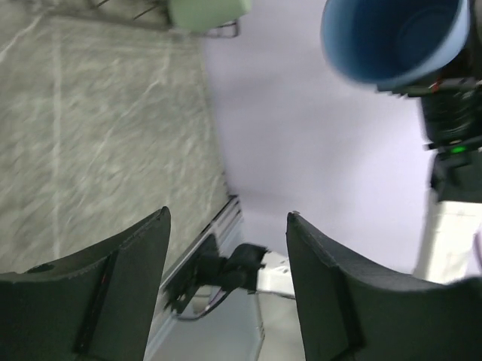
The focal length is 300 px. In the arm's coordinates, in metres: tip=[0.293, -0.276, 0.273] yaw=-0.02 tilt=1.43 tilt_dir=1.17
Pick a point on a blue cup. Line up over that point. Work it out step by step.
Blue cup: pixel (385, 44)
Going straight down, the gripper lands: left of the image
Gap right in the image ~ 0.110 m
Gap up in the image ~ 0.169 m
Image right, in the arm's axes = (cos(yaw), sin(yaw)) = (cos(-0.02), sin(-0.02)) = (1.000, -0.020)
Image up, in the arm's axes = (-sin(yaw), cos(yaw)) = (0.020, 1.000)
Move = gap right * image right + gap up * image up = 0.110 * (1.000, -0.020) + 0.169 * (0.020, 1.000) = (0.113, 0.167) m
Goal = tip + move = (0.293, -0.276) + (0.113, 0.167) = (0.406, -0.109) m
Length of the move = sqrt(0.113**2 + 0.167**2) = 0.202 m
Lined up already (within 0.02 m)? 0.202 >= 0.02, so no
